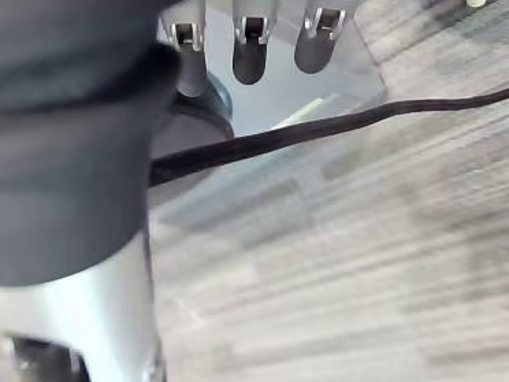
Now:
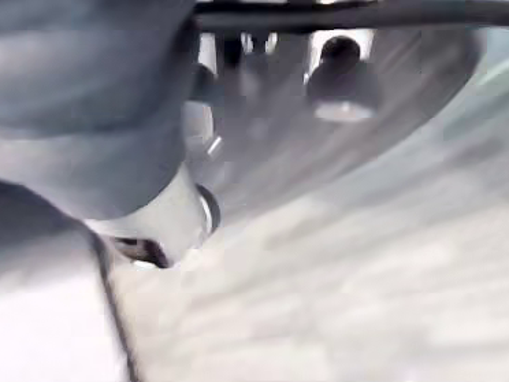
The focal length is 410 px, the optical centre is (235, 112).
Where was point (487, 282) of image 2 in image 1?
[278, 298]
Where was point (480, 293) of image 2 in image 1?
[273, 307]
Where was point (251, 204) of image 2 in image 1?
hidden
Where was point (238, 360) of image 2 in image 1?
hidden
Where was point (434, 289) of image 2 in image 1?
[242, 304]
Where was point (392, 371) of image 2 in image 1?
out of view
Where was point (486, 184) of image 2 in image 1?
[284, 216]
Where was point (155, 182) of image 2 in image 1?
on the gripper
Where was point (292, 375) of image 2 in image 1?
out of view
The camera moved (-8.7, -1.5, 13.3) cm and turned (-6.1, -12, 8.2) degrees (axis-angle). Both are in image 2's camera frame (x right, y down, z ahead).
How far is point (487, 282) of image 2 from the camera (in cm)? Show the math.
In image 1: (278, 298)
Lens distortion: small
With the camera's turn undone = (278, 298) rotated by (6.1, 12, -8.2) degrees = (388, 241)
Disparity in x = 388 - 487 = -99 px
Pixels from centre = 388 - 235 = 153 px
Depth = (focal length * move right - pixels from centre * move ahead) / disparity = (410 * (-8.7) - 153 * 13.3) / (-99) = (-3567 - 2034.9) / (-99) = -5601.9 / (-99) = 56.6 cm
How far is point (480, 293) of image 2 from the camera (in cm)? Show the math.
In image 1: (273, 307)
Lens distortion: small
With the camera's turn undone = (273, 307) rotated by (6.1, 12, -8.2) degrees = (384, 250)
Disparity in x = 384 - 480 = -96 px
Pixels from centre = 384 - 235 = 149 px
Depth = (focal length * move right - pixels from centre * move ahead) / disparity = (410 * (-8.7) - 149 * 13.3) / (-96) = (-3567 - 1981.7) / (-96) = -5548.7 / (-96) = 57.8 cm
